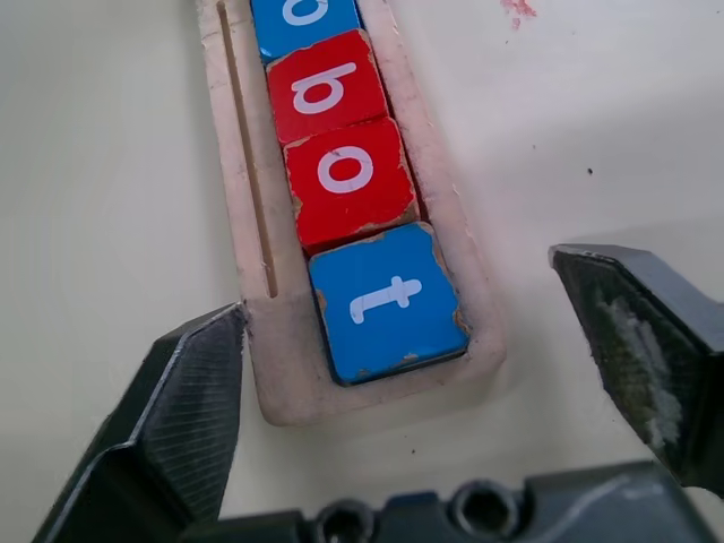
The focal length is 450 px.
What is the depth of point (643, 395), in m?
0.073
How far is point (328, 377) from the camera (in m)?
0.102
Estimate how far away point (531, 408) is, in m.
0.099
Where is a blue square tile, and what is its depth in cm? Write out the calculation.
Pixel: (386, 293)
Opposite edges: (367, 240), (405, 370)
Span in pixels = sqrt((405 - 367)**2 + (370 - 240)**2) = 135 px
True span ~ 3.1 cm
Depth = focal length * true span / span in pixels = 450 * 3.1 / 135 = 10.3 cm
